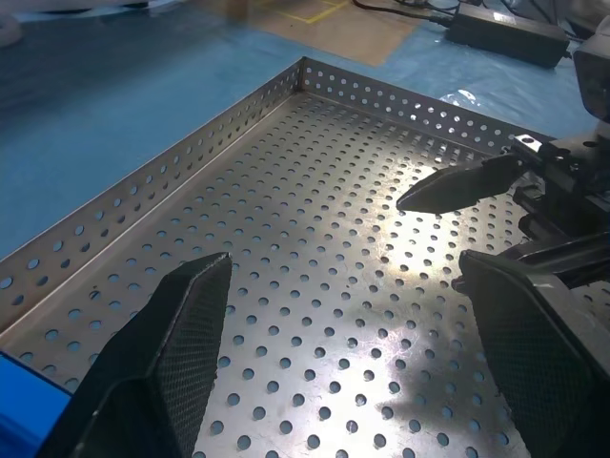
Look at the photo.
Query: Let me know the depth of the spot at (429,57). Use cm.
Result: 62.0cm, roughly.
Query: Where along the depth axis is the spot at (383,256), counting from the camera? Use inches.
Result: Close to 10.8in.
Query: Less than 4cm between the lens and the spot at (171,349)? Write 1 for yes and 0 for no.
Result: 0
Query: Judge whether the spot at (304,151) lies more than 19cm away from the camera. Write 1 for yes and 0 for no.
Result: 1
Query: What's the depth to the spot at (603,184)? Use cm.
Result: Close to 18.1cm.
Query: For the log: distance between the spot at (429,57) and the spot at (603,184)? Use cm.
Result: Around 51.6cm.
